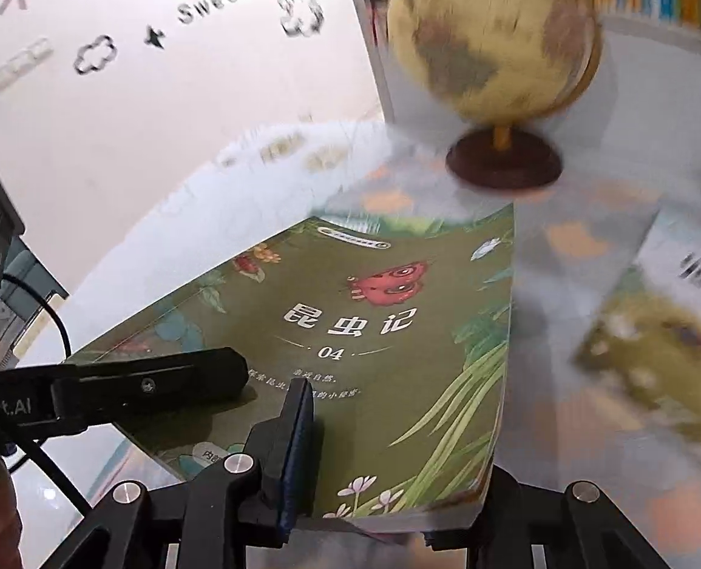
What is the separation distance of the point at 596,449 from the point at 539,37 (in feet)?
0.923

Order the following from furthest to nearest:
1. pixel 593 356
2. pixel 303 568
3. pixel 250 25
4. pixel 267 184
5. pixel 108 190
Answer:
pixel 250 25
pixel 108 190
pixel 267 184
pixel 593 356
pixel 303 568

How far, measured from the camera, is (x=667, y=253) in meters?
0.238

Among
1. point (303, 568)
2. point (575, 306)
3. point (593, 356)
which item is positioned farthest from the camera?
point (575, 306)

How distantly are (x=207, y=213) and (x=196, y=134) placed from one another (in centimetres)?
115.1

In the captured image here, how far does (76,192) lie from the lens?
1.044m

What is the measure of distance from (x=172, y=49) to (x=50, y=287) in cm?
107.3

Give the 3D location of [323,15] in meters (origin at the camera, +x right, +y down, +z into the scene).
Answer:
(-0.159, -1.626, 1.821)

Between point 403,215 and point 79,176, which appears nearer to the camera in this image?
point 403,215

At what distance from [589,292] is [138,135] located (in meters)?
1.488

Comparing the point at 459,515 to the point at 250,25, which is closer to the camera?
the point at 459,515

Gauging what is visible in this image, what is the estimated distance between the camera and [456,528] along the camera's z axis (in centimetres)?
6.3

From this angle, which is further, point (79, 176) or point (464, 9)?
point (79, 176)

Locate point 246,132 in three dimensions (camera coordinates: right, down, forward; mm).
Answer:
(-208, -307, 687)

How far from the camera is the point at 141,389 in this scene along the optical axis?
0.327ft

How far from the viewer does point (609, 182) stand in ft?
1.071

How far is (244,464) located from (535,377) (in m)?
0.199

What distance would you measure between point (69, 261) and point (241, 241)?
3.704 ft

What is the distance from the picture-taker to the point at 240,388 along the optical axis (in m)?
0.131

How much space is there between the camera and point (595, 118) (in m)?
0.361

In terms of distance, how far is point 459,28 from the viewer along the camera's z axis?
0.731ft

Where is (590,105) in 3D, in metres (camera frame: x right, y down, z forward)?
(0.295, -0.224, 0.352)

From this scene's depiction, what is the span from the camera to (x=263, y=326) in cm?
17.5
